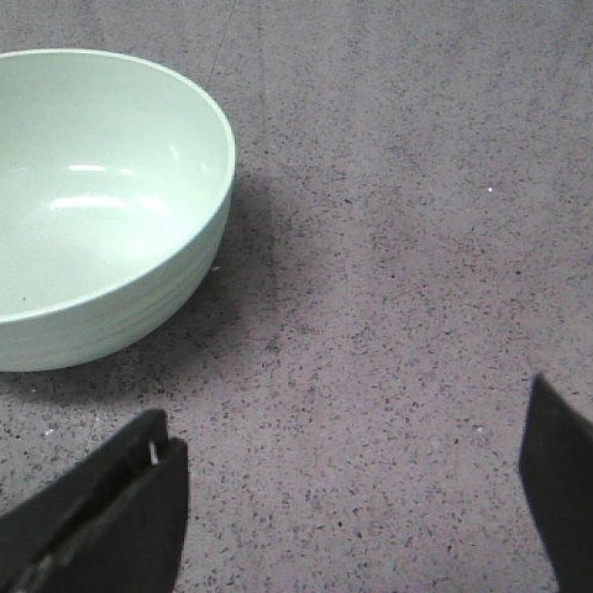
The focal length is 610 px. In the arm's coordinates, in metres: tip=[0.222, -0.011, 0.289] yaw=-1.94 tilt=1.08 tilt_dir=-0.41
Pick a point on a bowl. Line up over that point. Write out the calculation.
Bowl: at (90, 159)
Going straight down, the gripper lands: below the image
Offset right in the image ≈ -0.148 m
Offset up in the image ≈ 0.256 m
Image right, in the arm's axes = (cos(yaw), sin(yaw)) = (cos(-1.94), sin(-1.94)) = (-0.361, -0.933)
Image up, in the arm's axes = (-sin(yaw), cos(yaw)) = (0.933, -0.361)
Move = offset right × image right + offset up × image up = -0.148 × (-0.361, -0.933) + 0.256 × (0.933, -0.361) = (0.292, 0.046) m
New position = tip + move = (0.222, -0.011) + (0.292, 0.046) = (0.514, 0.035) m
Distance to move = √(0.292² + 0.046²) = 0.296 m
Lined up before moving (within 0.02 m)? 0.296 ≥ 0.02, so no
